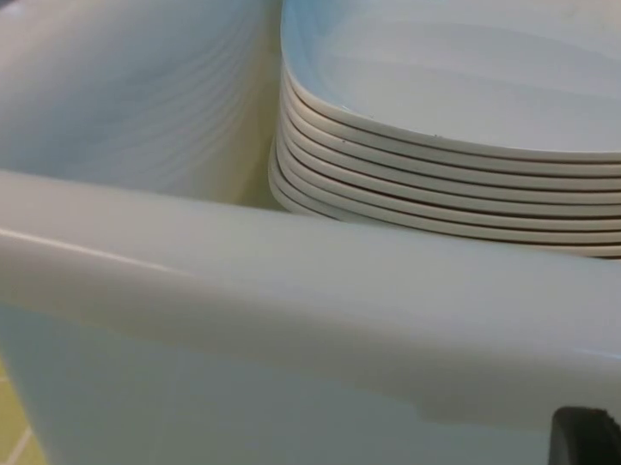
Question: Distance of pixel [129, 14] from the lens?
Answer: 27.6 cm

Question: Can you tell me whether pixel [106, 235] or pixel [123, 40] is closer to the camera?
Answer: pixel [106, 235]

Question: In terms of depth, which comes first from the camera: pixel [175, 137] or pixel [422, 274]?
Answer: pixel [422, 274]

